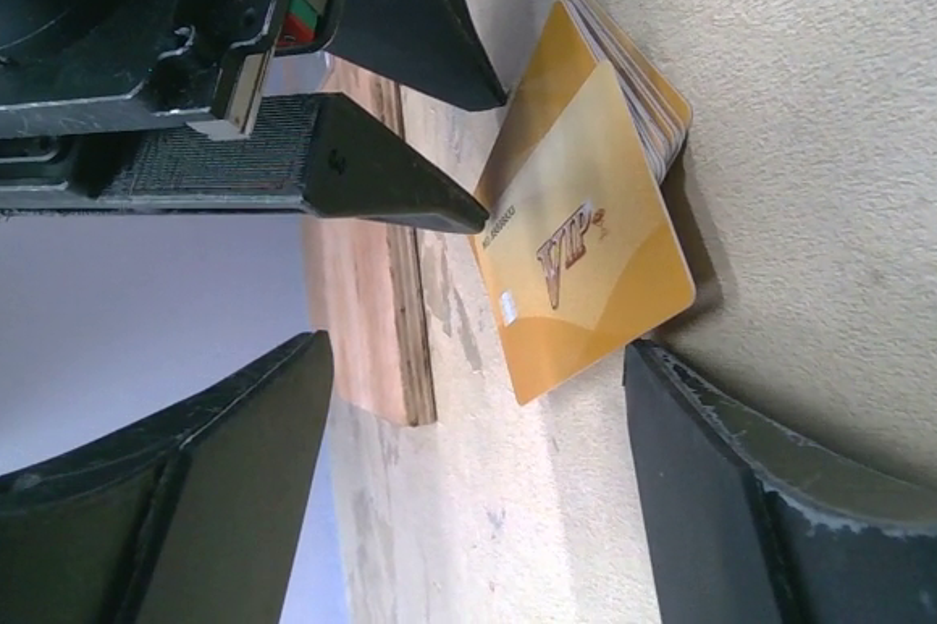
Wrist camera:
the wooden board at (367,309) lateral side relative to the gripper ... left
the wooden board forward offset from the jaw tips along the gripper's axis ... 11 cm
